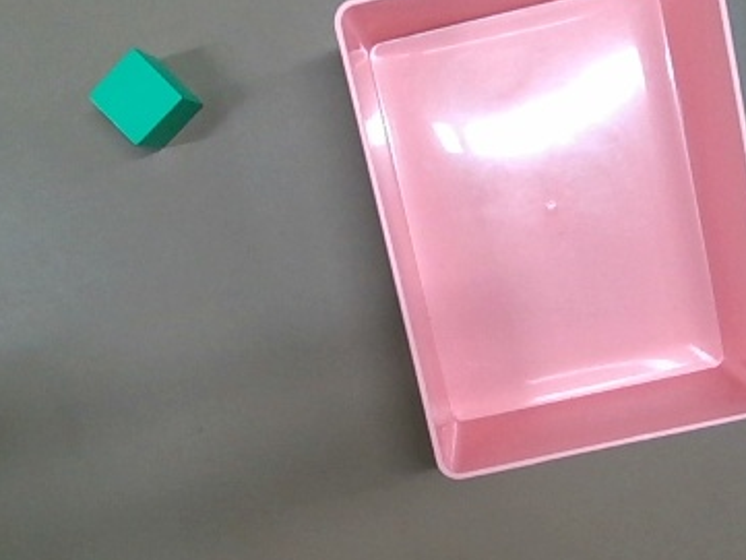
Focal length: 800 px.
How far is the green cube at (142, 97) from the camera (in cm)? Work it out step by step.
Actual size ≈ 6.0 cm
Endpoints: (113, 68), (176, 131)
Size in pixels = √((176 − 113)² + (131 − 68)²) = 89 px
Depth = focal length × actual size ÷ size in pixels = 800 × 6.0 ÷ 89 = 53.9 cm
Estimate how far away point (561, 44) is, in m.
0.597
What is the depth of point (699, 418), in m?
0.553
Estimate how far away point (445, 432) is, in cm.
58.7
